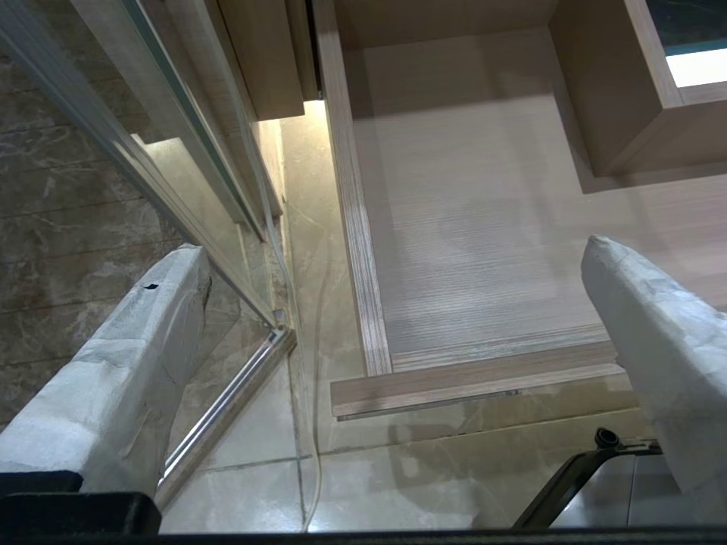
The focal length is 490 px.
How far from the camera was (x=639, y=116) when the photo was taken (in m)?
0.43

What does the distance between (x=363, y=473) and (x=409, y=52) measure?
20.35 inches

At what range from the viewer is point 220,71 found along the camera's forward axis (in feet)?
1.32

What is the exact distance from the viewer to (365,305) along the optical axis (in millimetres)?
341

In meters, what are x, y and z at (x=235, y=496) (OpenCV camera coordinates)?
(-0.166, 0.289, 0.621)

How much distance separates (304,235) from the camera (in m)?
0.76

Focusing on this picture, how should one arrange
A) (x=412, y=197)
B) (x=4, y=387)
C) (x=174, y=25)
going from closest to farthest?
1. (x=174, y=25)
2. (x=412, y=197)
3. (x=4, y=387)

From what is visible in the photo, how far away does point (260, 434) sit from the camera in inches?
25.76

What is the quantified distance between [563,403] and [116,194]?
70.7 centimetres

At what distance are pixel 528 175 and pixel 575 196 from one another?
5.1cm

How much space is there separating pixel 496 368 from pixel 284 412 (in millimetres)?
458

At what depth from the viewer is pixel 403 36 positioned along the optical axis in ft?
1.74

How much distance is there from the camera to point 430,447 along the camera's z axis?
0.65 meters

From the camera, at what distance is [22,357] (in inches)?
23.97

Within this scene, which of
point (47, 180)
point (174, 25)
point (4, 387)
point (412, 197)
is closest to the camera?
point (174, 25)

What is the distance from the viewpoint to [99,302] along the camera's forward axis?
25.40 inches

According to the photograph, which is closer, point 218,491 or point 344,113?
point 344,113

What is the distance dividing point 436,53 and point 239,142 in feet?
0.79

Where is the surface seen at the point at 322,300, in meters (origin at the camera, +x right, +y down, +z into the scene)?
(-0.060, 0.040, 0.716)

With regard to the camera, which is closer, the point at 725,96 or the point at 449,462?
the point at 725,96

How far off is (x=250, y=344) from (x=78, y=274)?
254mm

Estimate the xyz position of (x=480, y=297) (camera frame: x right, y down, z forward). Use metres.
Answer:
(0.113, 0.024, 0.478)

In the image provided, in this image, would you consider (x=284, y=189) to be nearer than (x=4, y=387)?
No
